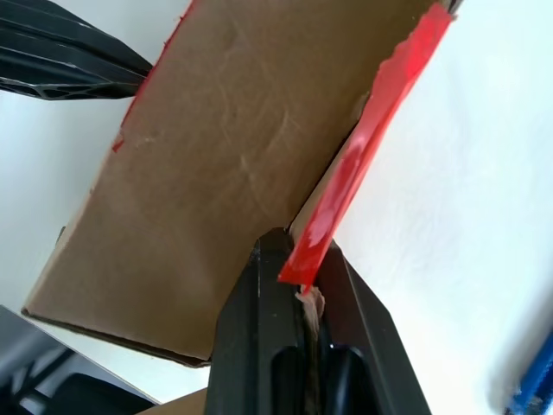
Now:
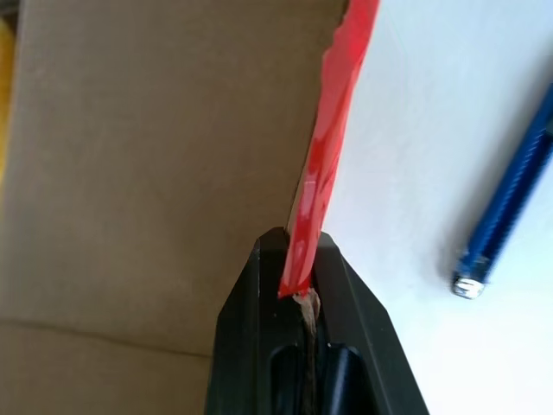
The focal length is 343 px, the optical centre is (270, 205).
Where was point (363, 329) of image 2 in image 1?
on the gripper
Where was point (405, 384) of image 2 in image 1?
on the gripper
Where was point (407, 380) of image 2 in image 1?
on the gripper
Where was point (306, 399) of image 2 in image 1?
on the gripper
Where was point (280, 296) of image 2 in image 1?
on the gripper
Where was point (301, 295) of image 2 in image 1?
on the gripper
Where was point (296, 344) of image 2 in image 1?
on the gripper
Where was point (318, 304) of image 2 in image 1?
on the gripper
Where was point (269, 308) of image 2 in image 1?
on the gripper
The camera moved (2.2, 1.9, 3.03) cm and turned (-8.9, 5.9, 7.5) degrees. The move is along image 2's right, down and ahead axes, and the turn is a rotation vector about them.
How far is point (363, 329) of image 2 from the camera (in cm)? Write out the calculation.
In image 1: it moves with the camera, so can't triangulate
Estimated depth ≈ 6.0 cm
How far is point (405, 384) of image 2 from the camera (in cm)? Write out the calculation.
In image 1: it moves with the camera, so can't triangulate
Estimated depth ≈ 5.5 cm
